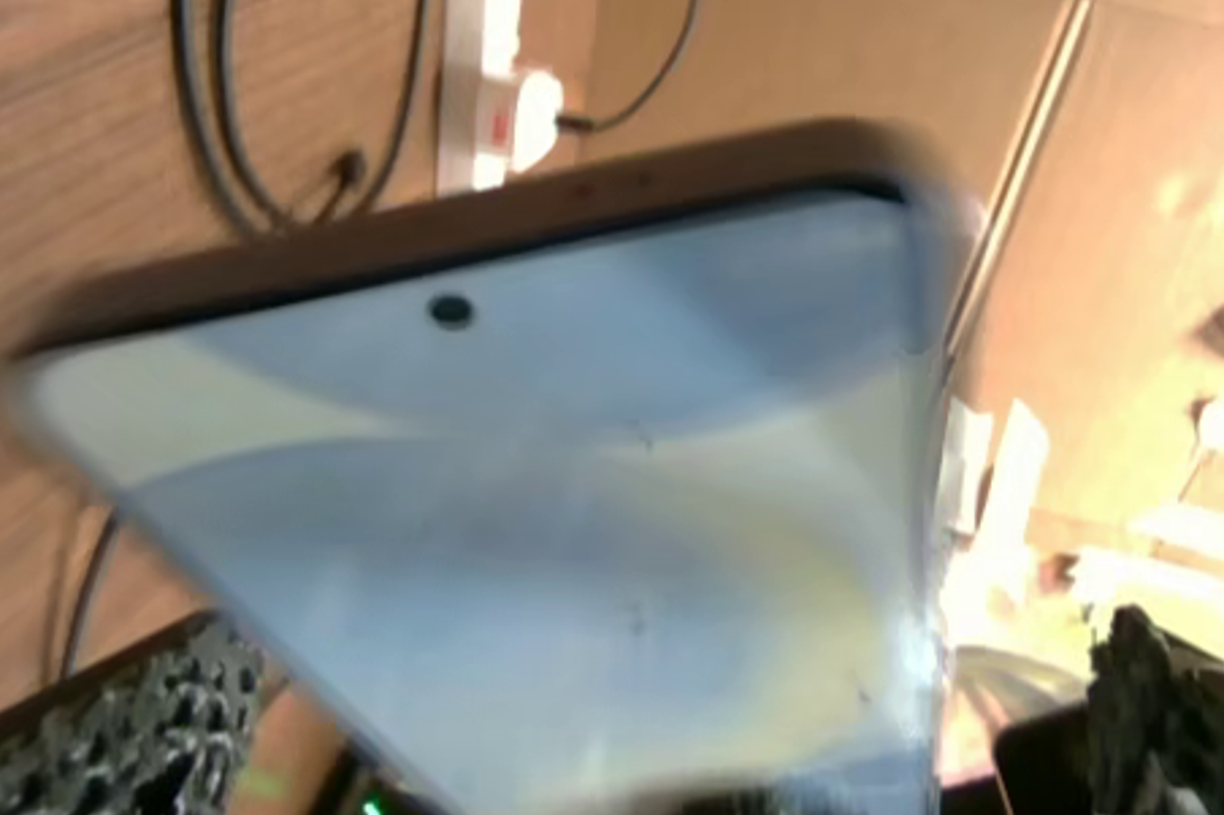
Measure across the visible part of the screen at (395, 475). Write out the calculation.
True size ~ 7.1 cm
Edges: (88, 475), (932, 475)
Size in pixels = 932 - 88 = 844 px
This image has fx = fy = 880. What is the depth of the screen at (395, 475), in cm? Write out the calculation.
Distance from the camera = focal length * true size / size in pixels = 880 * 7.1 / 844 = 7.4 cm
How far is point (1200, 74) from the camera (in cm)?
82.6
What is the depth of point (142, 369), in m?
0.07
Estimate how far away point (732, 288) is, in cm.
6.2
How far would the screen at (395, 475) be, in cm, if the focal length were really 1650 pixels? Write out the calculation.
Distance from the camera = focal length * true size / size in pixels = 1650 * 7.1 / 844 = 13.9 cm
